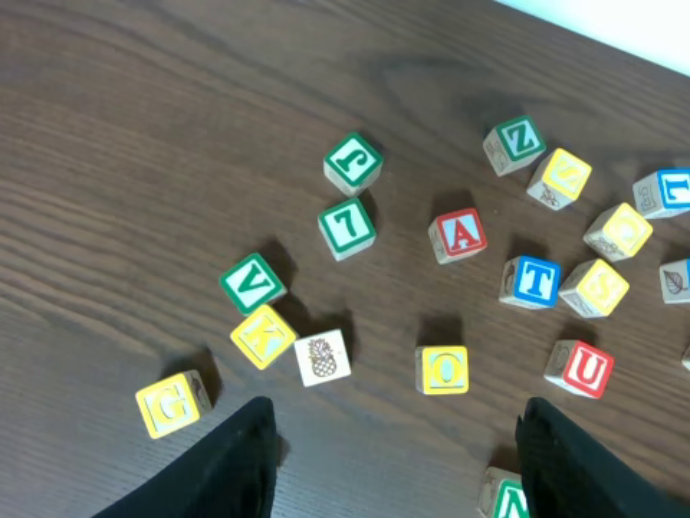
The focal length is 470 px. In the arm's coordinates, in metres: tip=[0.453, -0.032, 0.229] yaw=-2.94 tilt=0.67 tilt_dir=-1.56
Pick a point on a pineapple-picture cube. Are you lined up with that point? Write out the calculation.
Pineapple-picture cube: at (319, 350)
Going straight down, the gripper lands at: (344, 376)
Offset right in the image ≈ -0.016 m
Offset up in the image ≈ 0.017 m
Image right, in the arm's axes = (cos(yaw), sin(yaw)) = (cos(-2.94), sin(-2.94)) = (-0.980, -0.200)
Image up, in the arm's axes = (-sin(yaw), cos(yaw)) = (0.200, -0.980)
Move = offset right * image right + offset up * image up = -0.016 * (-0.980, -0.200) + 0.017 * (0.200, -0.980) = (0.019, -0.013) m
Goal = tip + move = (0.453, -0.032) + (0.019, -0.013) = (0.472, -0.045) m
Distance to move = sqrt(0.019^2 + (-0.013)^2) = 0.023 m
Lined up (within 0.02 m)? 0.023 >= 0.02, so no
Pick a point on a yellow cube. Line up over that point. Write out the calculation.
Yellow cube: at (265, 335)
Going straight down, the gripper lands at: (344, 376)
Offset right in the image ≈ -0.050 m
Offset up in the image ≈ 0.025 m
Image right, in the arm's axes = (cos(yaw), sin(yaw)) = (cos(-2.94), sin(-2.94)) = (-0.980, -0.200)
Image up, in the arm's axes = (-sin(yaw), cos(yaw)) = (0.200, -0.980)
Move = offset right * image right + offset up * image up = -0.050 * (-0.980, -0.200) + 0.025 * (0.200, -0.980) = (0.054, -0.014) m
Goal = tip + move = (0.453, -0.032) + (0.054, -0.014) = (0.507, -0.046) m
Distance to move = sqrt(0.054^2 + (-0.014)^2) = 0.056 m
Lined up to begin with (within 0.02 m)? 0.056 >= 0.02, so no
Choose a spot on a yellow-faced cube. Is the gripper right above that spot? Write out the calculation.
Yellow-faced cube: at (618, 232)
Going straight down, the gripper lands at: (344, 376)
Offset right in the image ≈ 0.193 m
Offset up in the image ≈ 0.100 m
Image right, in the arm's axes = (cos(yaw), sin(yaw)) = (cos(-2.94), sin(-2.94)) = (-0.980, -0.200)
Image up, in the arm's axes = (-sin(yaw), cos(yaw)) = (0.200, -0.980)
Move = offset right * image right + offset up * image up = 0.193 * (-0.980, -0.200) + 0.100 * (0.200, -0.980) = (-0.169, -0.137) m
Goal = tip + move = (0.453, -0.032) + (-0.169, -0.137) = (0.284, -0.169) m
Distance to move = sqrt((-0.169)^2 + (-0.137)^2) = 0.218 m
Lined up (within 0.02 m)? 0.218 >= 0.02, so no
